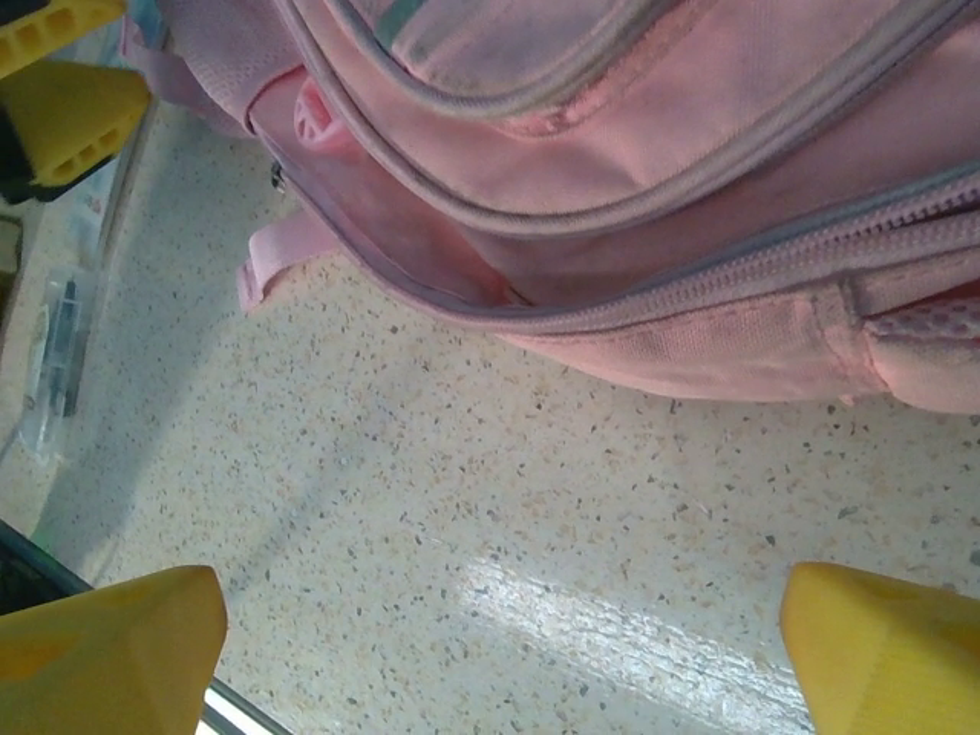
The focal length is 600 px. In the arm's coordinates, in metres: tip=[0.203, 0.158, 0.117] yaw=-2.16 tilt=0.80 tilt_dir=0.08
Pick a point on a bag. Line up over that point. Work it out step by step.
Bag: pixel (685, 198)
Going straight down, the gripper lands at: (690, 524)
Offset right in the picture ≈ 0.018 m
Offset up in the picture ≈ 0.079 m
Picture right, in the arm's axes = (cos(yaw), sin(yaw)) = (cos(-2.16), sin(-2.16)) = (-0.556, -0.831)
Picture up, in the arm's axes = (-sin(yaw), cos(yaw)) = (0.831, -0.556)
Move = offset right × picture right + offset up × picture up = 0.018 × (-0.556, -0.831) + 0.079 × (0.831, -0.556) = (0.056, -0.059) m
New position = tip + move = (0.203, 0.158) + (0.056, -0.059) = (0.259, 0.099) m
Distance to move = √(0.056² + (-0.059)²) = 0.081 m
Lined up already (within 0.02 m)? 0.081 ≥ 0.02, so no
